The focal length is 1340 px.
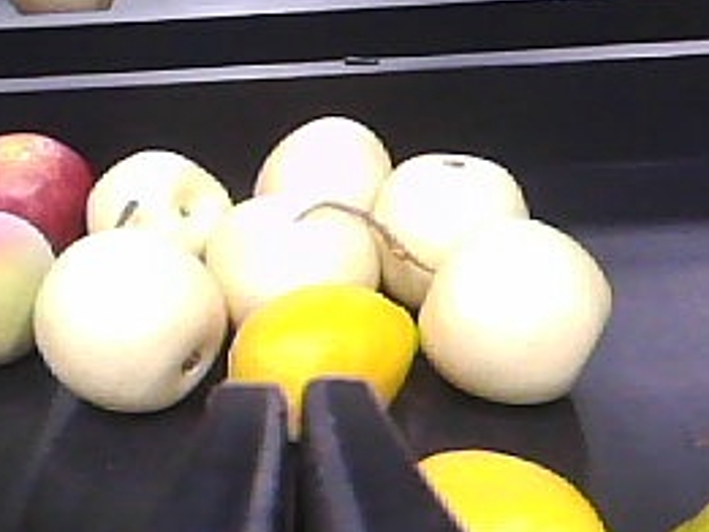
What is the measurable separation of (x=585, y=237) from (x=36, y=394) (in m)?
0.31

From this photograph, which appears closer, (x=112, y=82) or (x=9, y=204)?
(x=9, y=204)

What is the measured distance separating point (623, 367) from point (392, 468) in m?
0.55

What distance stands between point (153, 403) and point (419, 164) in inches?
7.19

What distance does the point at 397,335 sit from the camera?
588 millimetres

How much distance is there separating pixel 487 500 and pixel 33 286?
0.903ft

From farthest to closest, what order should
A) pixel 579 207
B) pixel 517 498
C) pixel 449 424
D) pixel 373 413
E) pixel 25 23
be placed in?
pixel 25 23, pixel 579 207, pixel 449 424, pixel 517 498, pixel 373 413

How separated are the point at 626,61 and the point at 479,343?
0.29m

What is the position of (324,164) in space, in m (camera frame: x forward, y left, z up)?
(0.693, 0.016, 0.053)

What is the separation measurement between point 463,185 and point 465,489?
21.8cm

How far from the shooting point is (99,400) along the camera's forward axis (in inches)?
23.47

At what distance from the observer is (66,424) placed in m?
0.61

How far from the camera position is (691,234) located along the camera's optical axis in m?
0.75

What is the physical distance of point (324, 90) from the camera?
2.618ft

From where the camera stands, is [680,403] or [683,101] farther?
[683,101]

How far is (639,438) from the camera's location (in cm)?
58.8

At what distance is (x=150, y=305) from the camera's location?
582 mm

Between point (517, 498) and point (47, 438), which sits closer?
point (517, 498)

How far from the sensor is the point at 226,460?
10.0 cm

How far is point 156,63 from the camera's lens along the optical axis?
0.90 metres

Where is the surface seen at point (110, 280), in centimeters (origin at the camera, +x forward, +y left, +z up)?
(58.3, 10.7, -0.7)

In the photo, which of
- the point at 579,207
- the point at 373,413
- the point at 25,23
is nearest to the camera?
the point at 373,413

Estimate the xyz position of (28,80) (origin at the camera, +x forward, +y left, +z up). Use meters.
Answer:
(0.809, 0.200, 0.114)
